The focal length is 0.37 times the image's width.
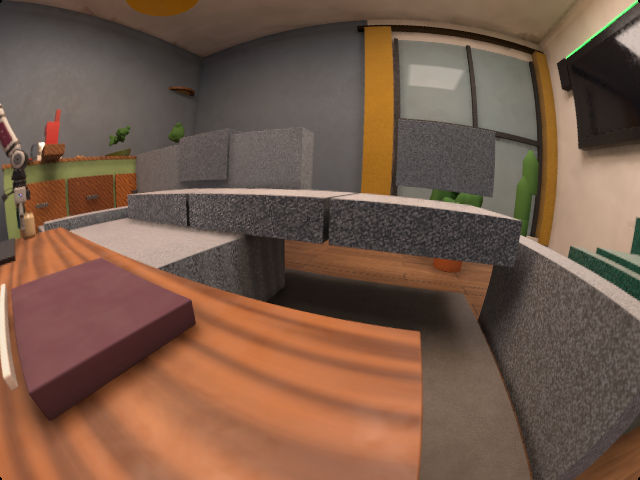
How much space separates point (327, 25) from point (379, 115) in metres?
1.596

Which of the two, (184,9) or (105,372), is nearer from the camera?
(105,372)

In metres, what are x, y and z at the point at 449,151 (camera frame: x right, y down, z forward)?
(0.638, -0.436, 1.008)

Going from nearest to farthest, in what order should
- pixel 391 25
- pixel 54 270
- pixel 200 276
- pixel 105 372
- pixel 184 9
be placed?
1. pixel 105 372
2. pixel 54 270
3. pixel 200 276
4. pixel 184 9
5. pixel 391 25

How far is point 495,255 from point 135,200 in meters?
1.705

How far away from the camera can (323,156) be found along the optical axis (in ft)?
8.960

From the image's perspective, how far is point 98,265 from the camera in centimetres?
23.6

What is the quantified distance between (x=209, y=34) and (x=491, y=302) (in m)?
4.259

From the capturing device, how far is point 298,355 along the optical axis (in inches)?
6.94

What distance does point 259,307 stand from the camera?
0.247 metres

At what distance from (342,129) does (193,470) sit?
2.902 m

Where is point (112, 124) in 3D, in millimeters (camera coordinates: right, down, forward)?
(-2551, -1420, 1917)

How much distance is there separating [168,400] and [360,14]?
352.8 cm

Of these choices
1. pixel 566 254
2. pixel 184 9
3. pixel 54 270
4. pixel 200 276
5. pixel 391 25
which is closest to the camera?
pixel 54 270

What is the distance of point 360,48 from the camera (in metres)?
2.262

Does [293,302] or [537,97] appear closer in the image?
[293,302]

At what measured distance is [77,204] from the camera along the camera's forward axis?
126.1 cm

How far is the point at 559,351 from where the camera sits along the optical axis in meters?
0.337

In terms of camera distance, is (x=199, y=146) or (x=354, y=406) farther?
(x=199, y=146)

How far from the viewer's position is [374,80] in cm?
221.6

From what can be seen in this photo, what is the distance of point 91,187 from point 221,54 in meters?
2.959

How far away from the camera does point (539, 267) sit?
1.715 feet

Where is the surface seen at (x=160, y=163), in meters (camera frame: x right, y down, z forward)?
(-1.367, -0.656, 1.670)
